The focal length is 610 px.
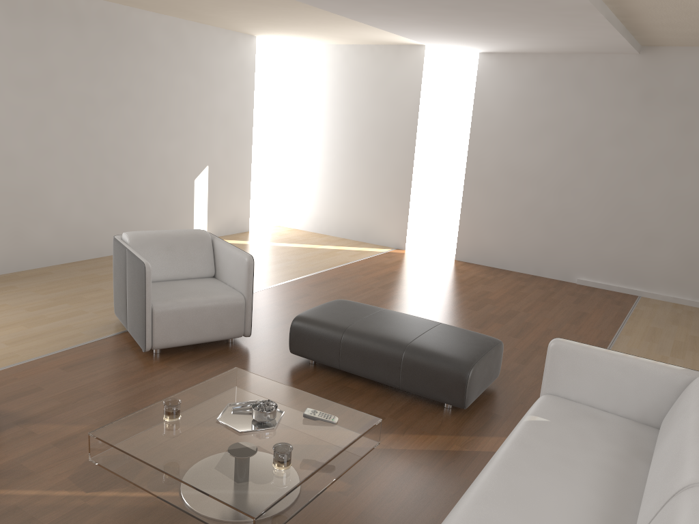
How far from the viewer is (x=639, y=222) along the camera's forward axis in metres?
6.50

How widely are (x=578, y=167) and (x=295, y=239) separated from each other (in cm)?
367

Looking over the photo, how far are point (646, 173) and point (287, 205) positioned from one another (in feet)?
15.7

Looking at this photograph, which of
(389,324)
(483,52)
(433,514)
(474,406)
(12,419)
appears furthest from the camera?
(483,52)

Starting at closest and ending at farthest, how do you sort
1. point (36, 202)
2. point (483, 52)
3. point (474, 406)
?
point (474, 406) < point (36, 202) < point (483, 52)

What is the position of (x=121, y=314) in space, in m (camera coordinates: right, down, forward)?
(-1.66, 0.39, 4.41)

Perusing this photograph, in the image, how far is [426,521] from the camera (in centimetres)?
258

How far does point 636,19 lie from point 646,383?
3.39 metres

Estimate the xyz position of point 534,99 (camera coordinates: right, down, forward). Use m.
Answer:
(2.10, -1.84, 6.87)

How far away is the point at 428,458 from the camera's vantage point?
3.07 m

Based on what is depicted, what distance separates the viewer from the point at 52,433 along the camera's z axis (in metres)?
3.03

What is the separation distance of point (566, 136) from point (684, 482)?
5526 mm

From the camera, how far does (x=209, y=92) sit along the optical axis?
7376 millimetres

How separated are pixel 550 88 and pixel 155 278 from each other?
4801 mm

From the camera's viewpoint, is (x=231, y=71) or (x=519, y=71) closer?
(x=519, y=71)

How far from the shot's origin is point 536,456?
2437 mm

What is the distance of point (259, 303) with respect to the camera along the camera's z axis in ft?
17.5

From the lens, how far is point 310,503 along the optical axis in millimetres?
2642

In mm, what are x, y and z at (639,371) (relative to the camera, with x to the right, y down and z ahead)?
(1345, 508, 2809)

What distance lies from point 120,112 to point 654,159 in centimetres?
562

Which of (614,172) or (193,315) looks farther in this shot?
(614,172)

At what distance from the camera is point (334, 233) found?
8590 millimetres

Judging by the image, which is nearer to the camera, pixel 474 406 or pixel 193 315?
pixel 474 406
